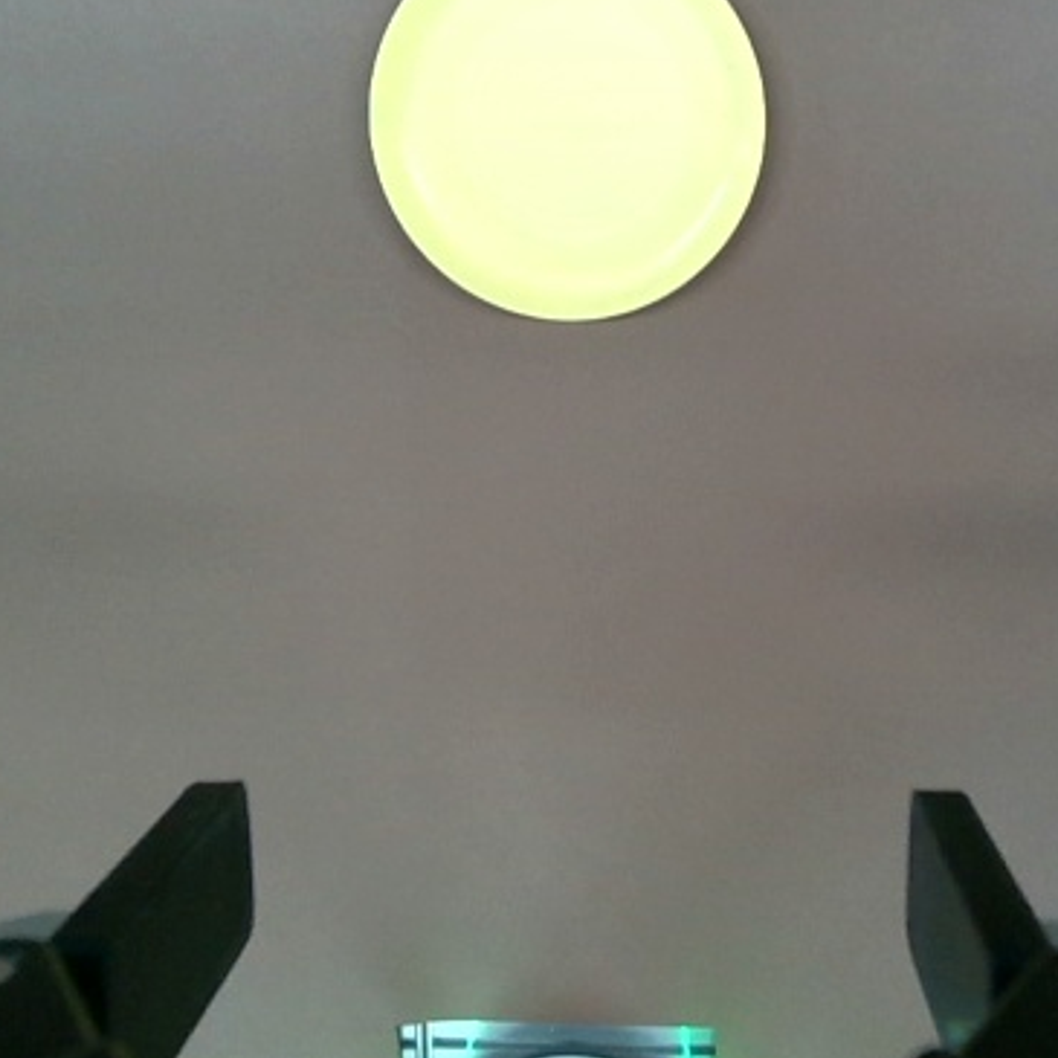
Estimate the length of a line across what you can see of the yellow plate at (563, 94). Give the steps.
Actual size ≈ 18.6 cm
Edge pixels: (372, 117), (763, 117)
Size in pixels = 763 - 372 = 391 px
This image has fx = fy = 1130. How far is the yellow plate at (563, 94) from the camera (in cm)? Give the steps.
Depth = focal length × actual size / size in pixels = 1130 × 18.6 / 391 = 53.8 cm
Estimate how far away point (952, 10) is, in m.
0.530
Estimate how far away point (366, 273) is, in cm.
56.4
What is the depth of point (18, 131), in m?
0.544
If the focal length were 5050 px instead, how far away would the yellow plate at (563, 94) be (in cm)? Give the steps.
Depth = focal length × actual size / size in pixels = 5050 × 18.6 / 391 = 240.2 cm
